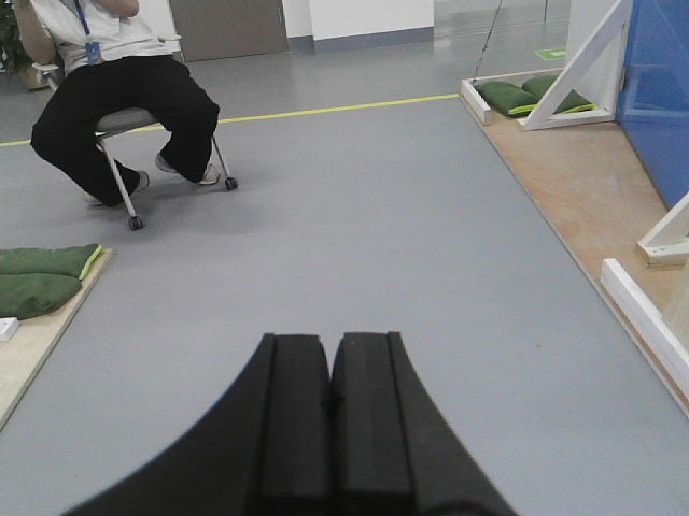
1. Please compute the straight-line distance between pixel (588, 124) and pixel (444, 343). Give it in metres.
Best guess: 1.58 m.
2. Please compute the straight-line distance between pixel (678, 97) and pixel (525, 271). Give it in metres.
Best guess: 0.78 m.
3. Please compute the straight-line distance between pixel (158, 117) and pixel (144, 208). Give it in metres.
Best guess: 0.44 m.
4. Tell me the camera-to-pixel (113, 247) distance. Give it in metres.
Depth: 2.01 m.
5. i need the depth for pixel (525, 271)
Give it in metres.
Somewhere near 1.59 m.
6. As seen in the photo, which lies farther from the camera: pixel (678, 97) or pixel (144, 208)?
Pixel (144, 208), by depth.
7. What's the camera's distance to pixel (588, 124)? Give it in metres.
Roughly 2.43 m.
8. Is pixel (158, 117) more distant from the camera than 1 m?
Yes
